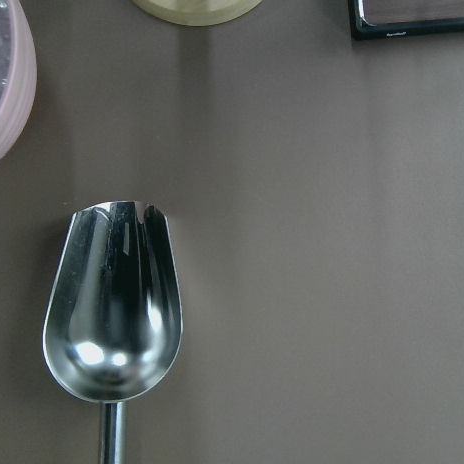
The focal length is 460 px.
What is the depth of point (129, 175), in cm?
36.7
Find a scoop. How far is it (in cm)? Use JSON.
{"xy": [113, 319], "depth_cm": 34.5}
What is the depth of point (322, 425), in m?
0.38
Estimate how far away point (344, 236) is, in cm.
37.7
